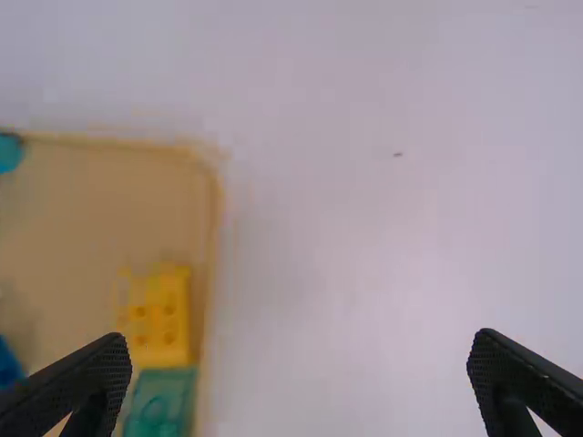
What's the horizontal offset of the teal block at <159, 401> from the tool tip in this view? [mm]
Just about 84 mm to the left.

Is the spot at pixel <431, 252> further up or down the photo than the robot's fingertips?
In the photo, the spot at pixel <431, 252> appears further up.

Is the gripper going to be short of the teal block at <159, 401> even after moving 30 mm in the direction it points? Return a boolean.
True

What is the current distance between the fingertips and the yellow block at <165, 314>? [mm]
It's 144 mm.

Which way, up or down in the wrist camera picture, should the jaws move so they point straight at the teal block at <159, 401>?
Needs to go down.

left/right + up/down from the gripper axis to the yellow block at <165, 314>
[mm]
Move the gripper 81 mm to the left and 71 mm down.

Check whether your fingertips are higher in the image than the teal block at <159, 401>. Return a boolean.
True.

